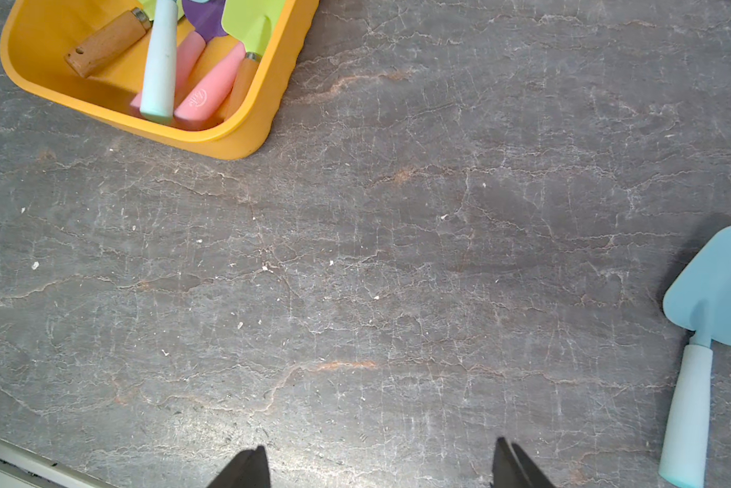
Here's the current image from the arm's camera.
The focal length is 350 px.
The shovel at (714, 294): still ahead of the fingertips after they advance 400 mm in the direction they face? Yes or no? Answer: No.
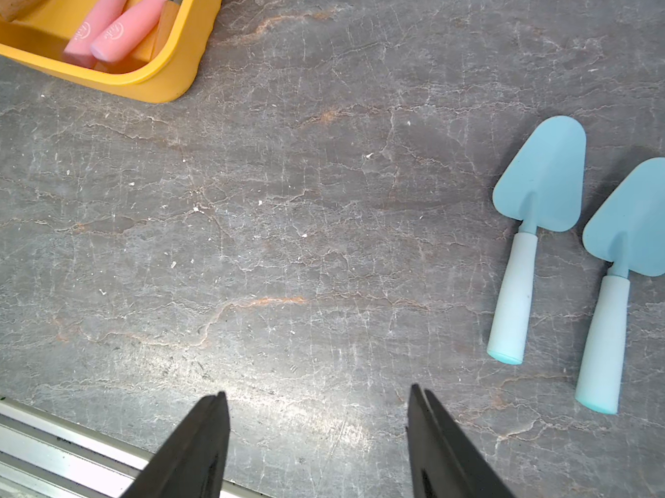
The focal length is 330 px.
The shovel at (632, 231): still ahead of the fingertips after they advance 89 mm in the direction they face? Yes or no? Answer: Yes.
